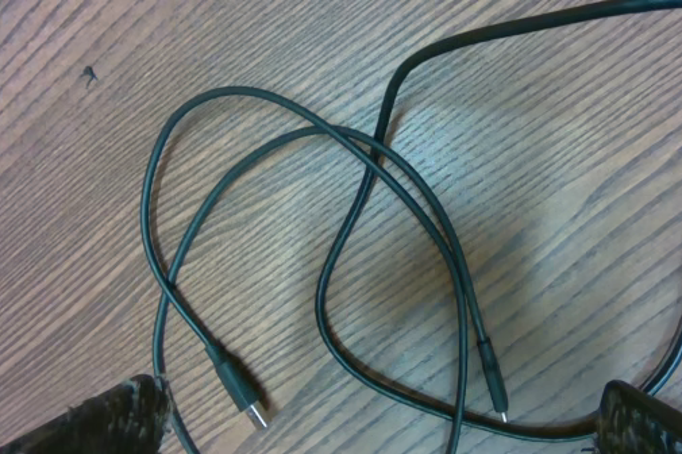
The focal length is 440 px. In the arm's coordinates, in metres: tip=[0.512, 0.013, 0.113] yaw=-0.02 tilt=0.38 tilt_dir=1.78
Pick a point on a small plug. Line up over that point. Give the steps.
Small plug: at (231, 372)
Where the gripper would land: (411, 300)
Offset right in the picture ≈ -0.089 m
Offset up in the picture ≈ -0.038 m
Picture right, in the arm's axes = (cos(yaw), sin(yaw)) = (cos(-0.02), sin(-0.02)) = (1.000, -0.020)
Picture up, in the arm's axes = (-sin(yaw), cos(yaw)) = (0.020, 1.000)
Move = offset right × picture right + offset up × picture up = -0.089 × (1.000, -0.020) + (-0.038) × (0.020, 1.000) = (-0.090, -0.036) m
New position = tip + move = (0.512, 0.013) + (-0.090, -0.036) = (0.422, -0.023) m
Distance to move = √((-0.090)² + (-0.036)²) = 0.097 m
Lined up to begin with (within 0.02 m)? 0.097 ≥ 0.02, so no
